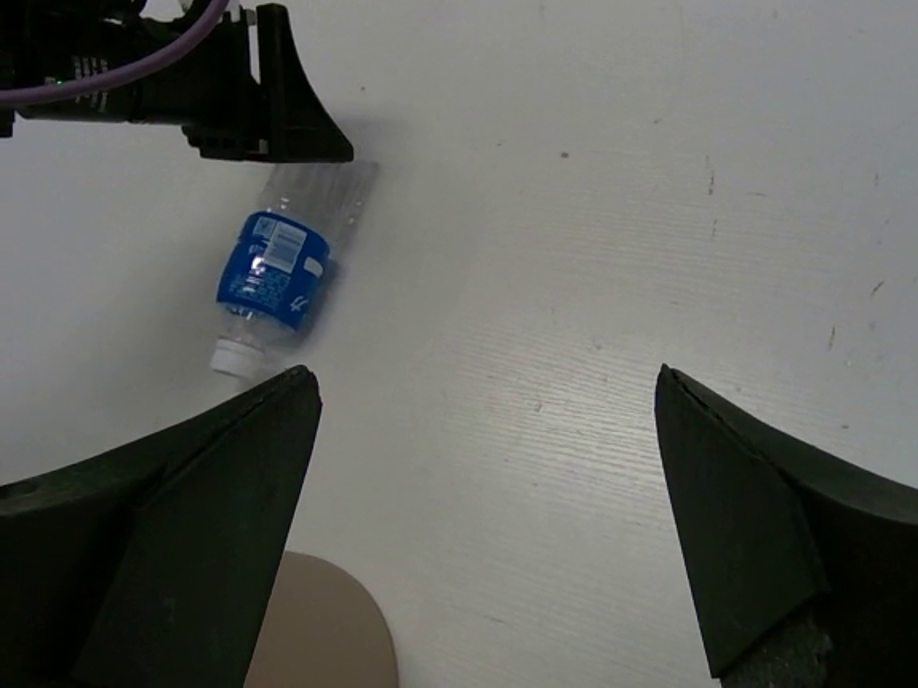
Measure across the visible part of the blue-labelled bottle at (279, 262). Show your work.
Real size ≈ 6.3 cm
Edges: (238, 243), (322, 282)
Size in pixels = √((322 - 238)² + (282 - 243)²) = 93 px
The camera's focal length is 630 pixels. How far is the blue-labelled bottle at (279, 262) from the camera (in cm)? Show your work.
Depth = focal length · real size / size in pixels = 630 · 6.3 / 93 = 42.7 cm
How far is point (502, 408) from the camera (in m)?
0.41
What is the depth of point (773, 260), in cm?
41.0
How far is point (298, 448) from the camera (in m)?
0.14
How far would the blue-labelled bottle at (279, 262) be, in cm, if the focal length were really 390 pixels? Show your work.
Depth = focal length · real size / size in pixels = 390 · 6.3 / 93 = 26.4 cm
